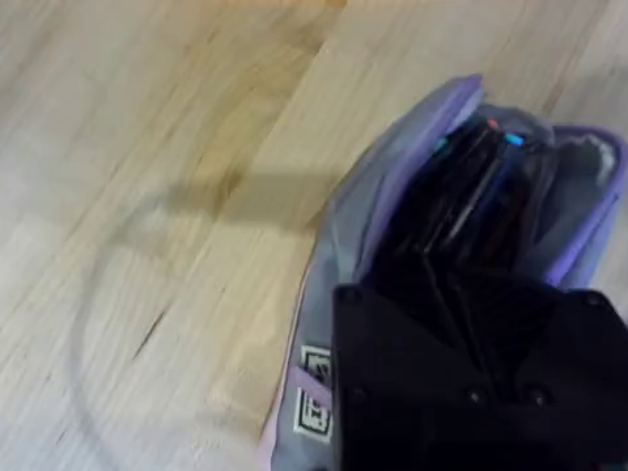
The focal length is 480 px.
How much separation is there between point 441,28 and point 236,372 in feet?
0.764

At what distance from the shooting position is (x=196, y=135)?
0.273 metres

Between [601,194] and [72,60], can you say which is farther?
[72,60]

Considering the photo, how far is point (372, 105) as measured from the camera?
0.278m

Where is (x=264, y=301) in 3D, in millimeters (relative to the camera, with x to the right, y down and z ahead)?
(-27, 36, 262)

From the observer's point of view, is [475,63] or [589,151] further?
[475,63]

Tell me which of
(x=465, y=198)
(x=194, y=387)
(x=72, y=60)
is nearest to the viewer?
(x=465, y=198)

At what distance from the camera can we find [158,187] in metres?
0.268

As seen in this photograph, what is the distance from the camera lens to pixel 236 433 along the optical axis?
0.829 ft

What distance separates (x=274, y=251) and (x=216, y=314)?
0.046 metres

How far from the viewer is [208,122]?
0.274 meters

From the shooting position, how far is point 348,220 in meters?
0.191

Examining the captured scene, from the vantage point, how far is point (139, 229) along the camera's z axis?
26.5 cm

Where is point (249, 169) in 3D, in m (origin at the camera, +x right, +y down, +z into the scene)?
(-0.037, -0.037, 0.271)

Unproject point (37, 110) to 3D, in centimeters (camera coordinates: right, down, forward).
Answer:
(-15.5, -7.0, 27.2)

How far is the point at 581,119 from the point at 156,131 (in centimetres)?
24.9

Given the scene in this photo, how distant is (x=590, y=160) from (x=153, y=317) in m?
0.226

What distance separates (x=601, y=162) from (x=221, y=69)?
7.97 inches

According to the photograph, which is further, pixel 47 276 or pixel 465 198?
pixel 47 276

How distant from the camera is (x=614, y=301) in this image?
26.9 cm

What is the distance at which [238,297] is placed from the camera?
0.858 feet

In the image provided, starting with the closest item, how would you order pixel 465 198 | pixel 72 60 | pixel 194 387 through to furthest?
pixel 465 198
pixel 194 387
pixel 72 60

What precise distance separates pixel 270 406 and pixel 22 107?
215mm
